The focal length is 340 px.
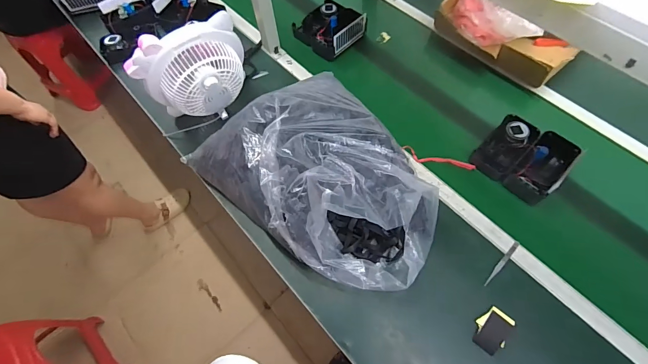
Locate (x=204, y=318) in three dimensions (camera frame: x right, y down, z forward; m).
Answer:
(-0.508, 0.578, 1.440)

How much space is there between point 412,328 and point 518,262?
0.274 meters

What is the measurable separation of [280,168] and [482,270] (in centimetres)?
49.0

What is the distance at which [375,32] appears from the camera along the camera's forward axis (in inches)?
48.09

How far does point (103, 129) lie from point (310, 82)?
1588 mm

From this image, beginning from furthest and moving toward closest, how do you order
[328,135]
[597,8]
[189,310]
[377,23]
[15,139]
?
[189,310]
[377,23]
[15,139]
[328,135]
[597,8]

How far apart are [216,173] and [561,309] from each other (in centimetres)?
80.1

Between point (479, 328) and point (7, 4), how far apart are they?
2.063 metres

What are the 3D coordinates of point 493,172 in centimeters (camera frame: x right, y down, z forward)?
(41.4, -2.2, 82.8)

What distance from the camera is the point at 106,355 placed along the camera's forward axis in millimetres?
1251

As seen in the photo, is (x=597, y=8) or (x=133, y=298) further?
(x=133, y=298)

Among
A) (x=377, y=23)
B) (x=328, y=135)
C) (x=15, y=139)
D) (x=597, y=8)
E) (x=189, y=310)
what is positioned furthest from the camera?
(x=189, y=310)

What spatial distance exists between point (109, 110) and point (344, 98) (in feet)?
5.387

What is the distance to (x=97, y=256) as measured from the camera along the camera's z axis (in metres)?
1.506

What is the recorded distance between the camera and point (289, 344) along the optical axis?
1.379 metres

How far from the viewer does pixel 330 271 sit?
2.315 ft

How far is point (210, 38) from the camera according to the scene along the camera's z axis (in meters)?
0.801

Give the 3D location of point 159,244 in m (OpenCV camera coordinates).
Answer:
(-0.753, 0.284, 1.548)

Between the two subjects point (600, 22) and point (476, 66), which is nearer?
point (600, 22)

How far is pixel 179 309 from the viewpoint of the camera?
1.467 metres

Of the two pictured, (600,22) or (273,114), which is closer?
(600,22)

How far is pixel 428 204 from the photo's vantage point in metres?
0.731

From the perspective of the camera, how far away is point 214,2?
1.166m
